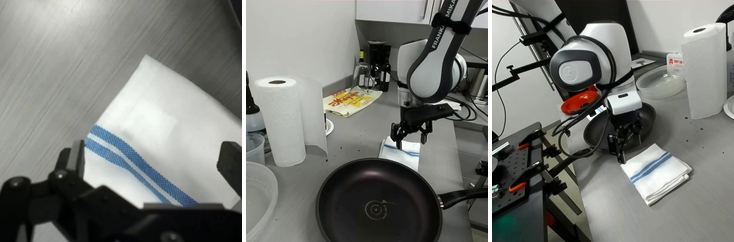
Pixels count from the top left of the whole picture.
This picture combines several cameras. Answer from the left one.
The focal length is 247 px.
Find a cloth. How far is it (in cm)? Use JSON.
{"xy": [175, 110], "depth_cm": 20.9}
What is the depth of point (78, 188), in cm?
10.4
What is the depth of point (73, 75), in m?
0.233
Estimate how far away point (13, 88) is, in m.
0.246
